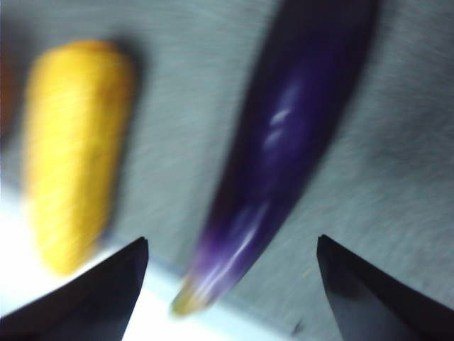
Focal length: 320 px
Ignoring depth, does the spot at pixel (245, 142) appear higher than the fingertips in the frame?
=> yep
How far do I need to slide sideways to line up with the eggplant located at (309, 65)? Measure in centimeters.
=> right 3.4
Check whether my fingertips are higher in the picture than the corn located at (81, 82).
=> nope
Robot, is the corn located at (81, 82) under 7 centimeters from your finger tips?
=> nope
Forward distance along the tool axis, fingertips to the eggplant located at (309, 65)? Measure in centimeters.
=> 4.9
